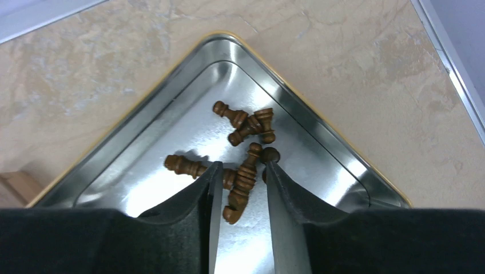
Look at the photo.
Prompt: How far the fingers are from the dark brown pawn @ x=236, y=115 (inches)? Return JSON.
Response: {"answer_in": 2.1}

